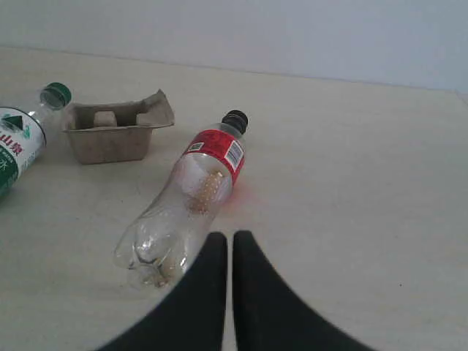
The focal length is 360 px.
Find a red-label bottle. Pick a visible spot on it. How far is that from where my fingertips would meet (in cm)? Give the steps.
Where the fingertips would meet: at (231, 256), depth ≈ 12.0 cm
Red-label bottle: at (191, 193), depth ≈ 32.8 cm
Ahead = object depth - fingertip depth = 32.8 - 12.0 = 20.8 cm
Right of the fingertips ≈ -3.7 cm
Down from the fingertips ≈ -0.2 cm
Straight-line distance = √(ahead² + right² + down²) = √(20.8² + (-3.7)² + (-0.2)²) = 21.1 cm
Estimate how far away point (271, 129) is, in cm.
50.8
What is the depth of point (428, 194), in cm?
42.1
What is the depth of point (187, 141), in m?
0.47
